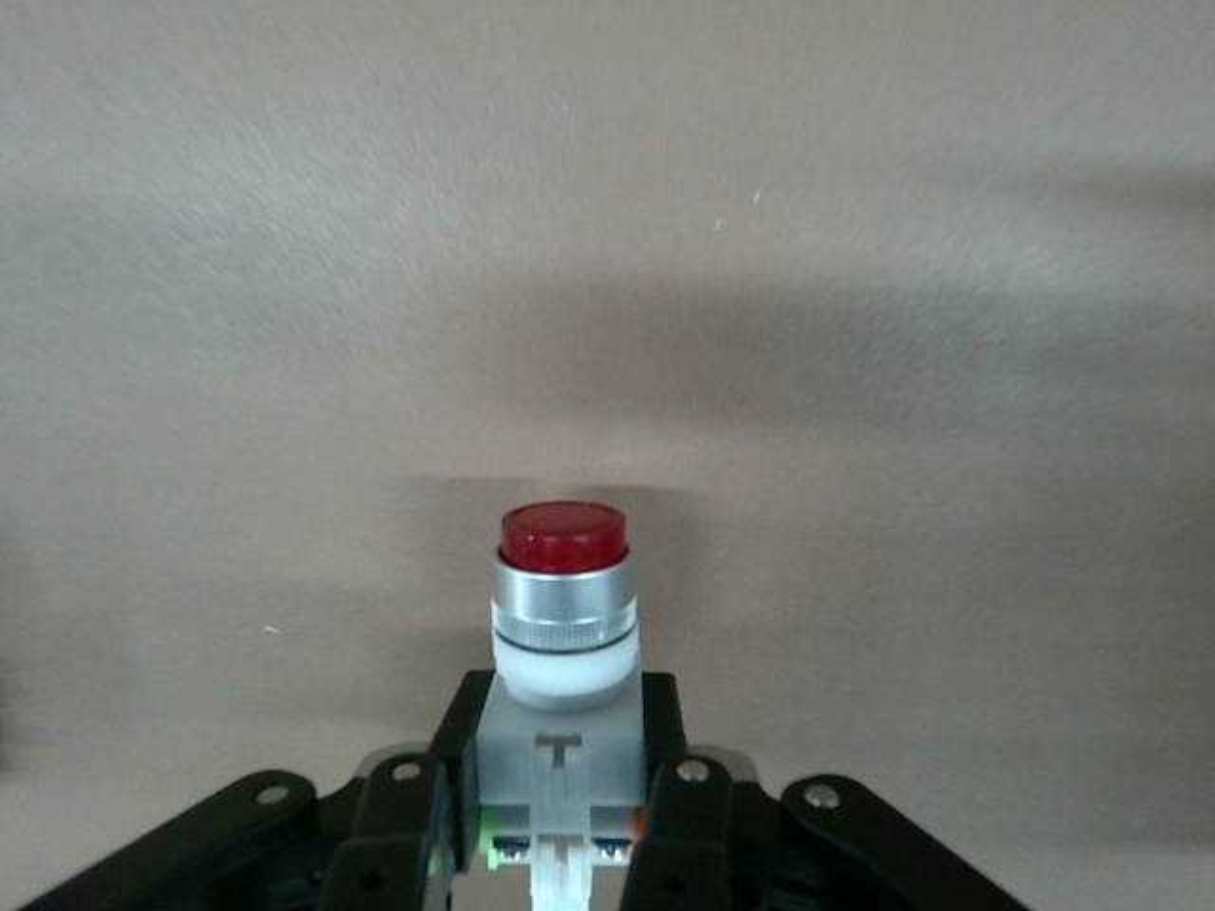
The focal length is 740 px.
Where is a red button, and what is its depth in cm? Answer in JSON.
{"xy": [562, 536], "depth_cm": 13.2}
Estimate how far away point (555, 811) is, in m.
0.134
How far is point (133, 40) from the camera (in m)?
0.145
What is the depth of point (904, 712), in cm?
18.7
